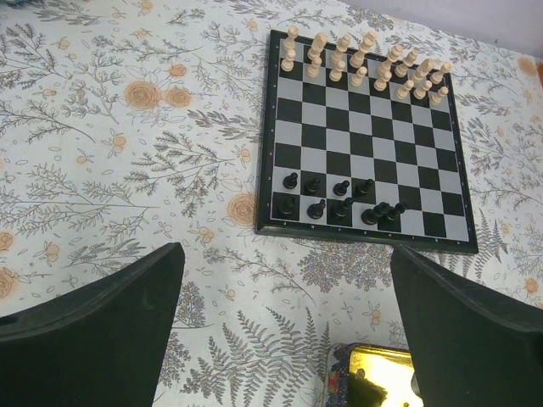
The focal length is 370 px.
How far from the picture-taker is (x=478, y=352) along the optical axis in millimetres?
78

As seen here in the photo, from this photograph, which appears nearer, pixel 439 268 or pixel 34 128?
pixel 439 268

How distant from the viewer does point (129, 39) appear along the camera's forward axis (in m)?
0.460

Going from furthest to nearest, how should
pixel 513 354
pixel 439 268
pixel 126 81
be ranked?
pixel 126 81 > pixel 439 268 > pixel 513 354

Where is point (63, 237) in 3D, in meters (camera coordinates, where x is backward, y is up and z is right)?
(-0.364, -0.033, -0.201)

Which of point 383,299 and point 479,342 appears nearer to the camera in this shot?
point 479,342

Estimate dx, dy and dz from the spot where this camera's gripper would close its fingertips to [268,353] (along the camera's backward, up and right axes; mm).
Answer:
(-215, -130, -10)

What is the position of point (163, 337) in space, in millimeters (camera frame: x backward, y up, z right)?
(-127, -46, -37)

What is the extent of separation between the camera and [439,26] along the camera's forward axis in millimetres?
598

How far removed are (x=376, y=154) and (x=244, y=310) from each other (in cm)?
24.9

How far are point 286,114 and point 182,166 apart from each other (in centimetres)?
14.0

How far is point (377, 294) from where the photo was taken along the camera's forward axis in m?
0.410

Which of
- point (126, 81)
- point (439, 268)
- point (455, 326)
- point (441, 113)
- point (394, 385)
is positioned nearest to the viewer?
point (455, 326)

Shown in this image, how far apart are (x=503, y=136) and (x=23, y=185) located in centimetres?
63.6

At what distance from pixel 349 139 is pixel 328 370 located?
270 mm

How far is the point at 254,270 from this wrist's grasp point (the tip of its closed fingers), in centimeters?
24.9

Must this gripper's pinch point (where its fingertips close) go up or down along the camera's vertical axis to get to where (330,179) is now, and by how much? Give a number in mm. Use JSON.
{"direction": "up", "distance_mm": 49}

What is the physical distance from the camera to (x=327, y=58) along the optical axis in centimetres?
49.5

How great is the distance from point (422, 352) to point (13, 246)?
14.77 inches

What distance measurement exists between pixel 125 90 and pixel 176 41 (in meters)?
0.097

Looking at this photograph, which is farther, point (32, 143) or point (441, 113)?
point (441, 113)

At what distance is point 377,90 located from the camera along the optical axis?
1.622 ft

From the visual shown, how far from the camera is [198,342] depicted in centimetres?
35.5

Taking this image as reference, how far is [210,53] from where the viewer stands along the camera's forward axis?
0.478 metres

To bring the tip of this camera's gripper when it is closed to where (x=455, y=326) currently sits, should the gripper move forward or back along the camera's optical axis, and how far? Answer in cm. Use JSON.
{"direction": "back", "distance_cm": 5.9}

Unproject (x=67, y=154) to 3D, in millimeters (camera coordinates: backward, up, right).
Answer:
(-393, 51, -212)

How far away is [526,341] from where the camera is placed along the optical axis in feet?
0.202
